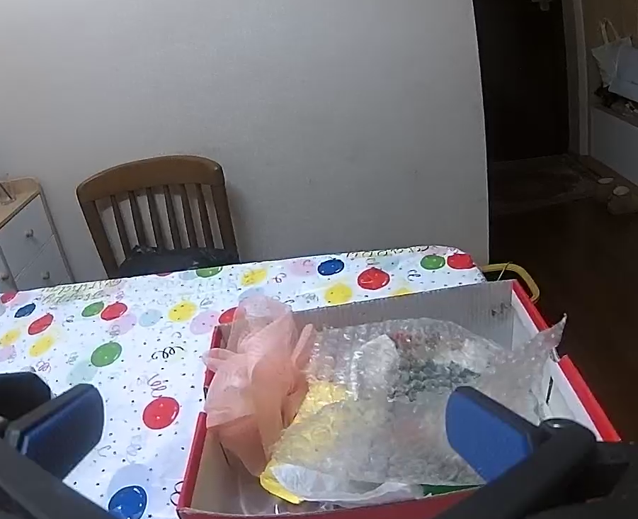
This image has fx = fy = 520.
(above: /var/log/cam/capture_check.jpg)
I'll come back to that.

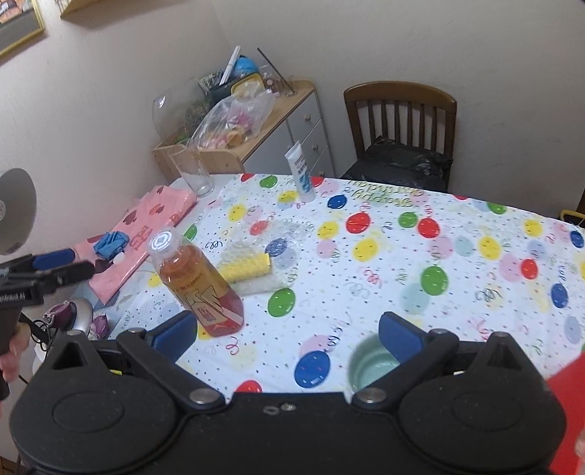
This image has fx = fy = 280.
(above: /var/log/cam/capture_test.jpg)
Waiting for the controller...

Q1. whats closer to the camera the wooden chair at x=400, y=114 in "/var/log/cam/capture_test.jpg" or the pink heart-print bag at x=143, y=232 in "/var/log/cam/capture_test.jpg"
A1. the pink heart-print bag

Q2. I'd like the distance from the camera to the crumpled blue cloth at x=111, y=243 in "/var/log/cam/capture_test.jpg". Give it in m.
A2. 0.63 meters

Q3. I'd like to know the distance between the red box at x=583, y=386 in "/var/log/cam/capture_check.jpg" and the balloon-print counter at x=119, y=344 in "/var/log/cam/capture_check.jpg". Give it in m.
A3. 0.55 meters

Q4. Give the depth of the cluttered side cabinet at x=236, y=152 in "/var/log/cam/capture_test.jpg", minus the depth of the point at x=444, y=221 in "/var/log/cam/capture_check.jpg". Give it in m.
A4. -0.74 meters

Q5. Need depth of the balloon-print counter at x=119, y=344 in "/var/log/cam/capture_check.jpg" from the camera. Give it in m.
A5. 0.65 meters

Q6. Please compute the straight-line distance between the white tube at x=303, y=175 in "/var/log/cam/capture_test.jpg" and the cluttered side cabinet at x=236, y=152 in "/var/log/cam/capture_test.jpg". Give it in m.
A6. 0.33 meters

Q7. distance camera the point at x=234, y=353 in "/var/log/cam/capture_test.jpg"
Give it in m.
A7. 0.38 meters

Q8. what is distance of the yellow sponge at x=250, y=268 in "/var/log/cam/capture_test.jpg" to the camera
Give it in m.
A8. 0.47 meters

